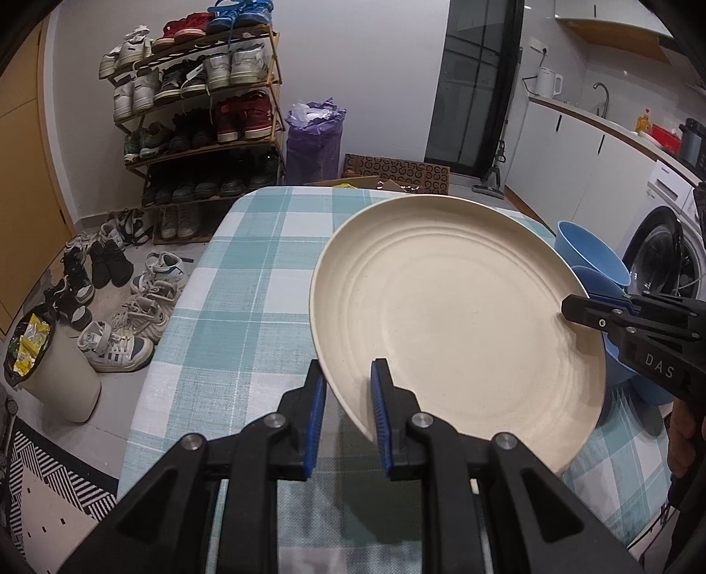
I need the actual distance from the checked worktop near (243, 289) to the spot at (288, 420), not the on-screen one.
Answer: roughly 26.3 cm
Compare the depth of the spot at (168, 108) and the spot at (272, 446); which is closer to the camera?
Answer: the spot at (272, 446)
